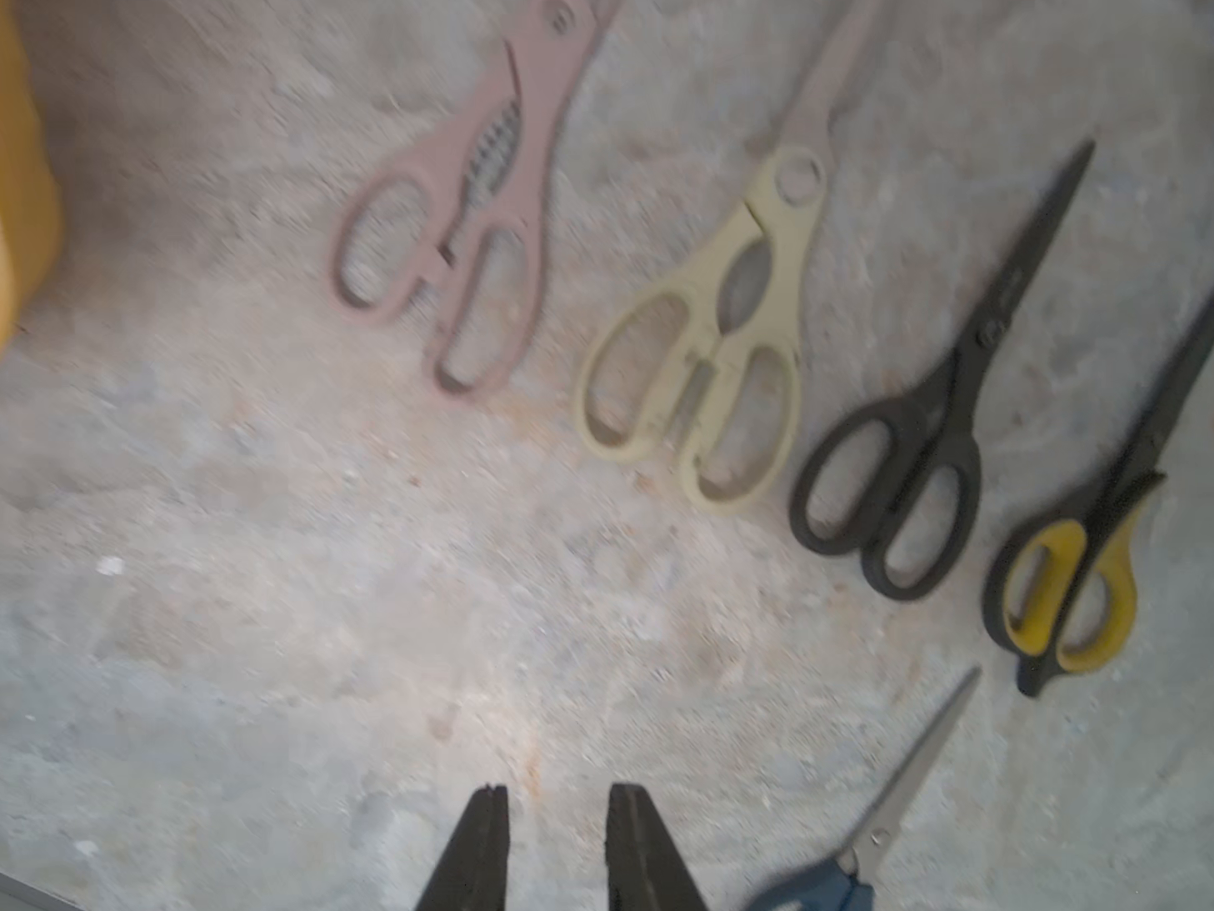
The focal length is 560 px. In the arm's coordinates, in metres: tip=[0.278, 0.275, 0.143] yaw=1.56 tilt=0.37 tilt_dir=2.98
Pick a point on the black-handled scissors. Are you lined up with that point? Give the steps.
Black-handled scissors: at (928, 417)
Going straight down, the gripper lands at: (546, 585)
Offset right in the image ~ 0.150 m
Offset up in the image ~ 0.064 m
Image right, in the arm's axes = (cos(yaw), sin(yaw)) = (cos(1.56), sin(1.56)) = (0.011, 1.000)
Image up, in the arm's axes = (-sin(yaw), cos(yaw)) = (-1.000, 0.011)
Move = offset right * image right + offset up * image up = 0.150 * (0.011, 1.000) + 0.064 * (-1.000, 0.011) = (-0.062, 0.151) m
Goal = tip + move = (0.278, 0.275) + (-0.062, 0.151) = (0.216, 0.426) m
Length of the move = sqrt((-0.062)**2 + 0.151**2) = 0.163 m
Lined up (within 0.02 m)? 0.163 >= 0.02, so no
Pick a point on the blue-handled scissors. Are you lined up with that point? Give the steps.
Blue-handled scissors: at (828, 889)
Going straight down, the gripper lands at: (546, 585)
Offset right in the image ~ 0.123 m
Offset up in the image ~ -0.126 m
Image right, in the arm's axes = (cos(yaw), sin(yaw)) = (cos(1.56), sin(1.56)) = (0.011, 1.000)
Image up, in the arm's axes = (-sin(yaw), cos(yaw)) = (-1.000, 0.011)
Move = offset right * image right + offset up * image up = 0.123 * (0.011, 1.000) + (-0.126) * (-1.000, 0.011) = (0.127, 0.122) m
Goal = tip + move = (0.278, 0.275) + (0.127, 0.122) = (0.405, 0.397) m
Length of the move = sqrt(0.127**2 + 0.122**2) = 0.176 m
Lined up (within 0.02 m)? 0.176 >= 0.02, so no
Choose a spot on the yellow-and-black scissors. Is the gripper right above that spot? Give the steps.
Yellow-and-black scissors: at (1078, 535)
Going straight down, the gripper lands at: (546, 585)
Offset right in the image ~ 0.213 m
Offset up in the image ~ 0.021 m
Image right, in the arm's axes = (cos(yaw), sin(yaw)) = (cos(1.56), sin(1.56)) = (0.011, 1.000)
Image up, in the arm's axes = (-sin(yaw), cos(yaw)) = (-1.000, 0.011)
Move = offset right * image right + offset up * image up = 0.213 * (0.011, 1.000) + 0.021 * (-1.000, 0.011) = (-0.019, 0.213) m
Goal = tip + move = (0.278, 0.275) + (-0.019, 0.213) = (0.259, 0.488) m
Length of the move = sqrt((-0.019)**2 + 0.213**2) = 0.214 m
Lined up (within 0.02 m)? 0.214 >= 0.02, so no
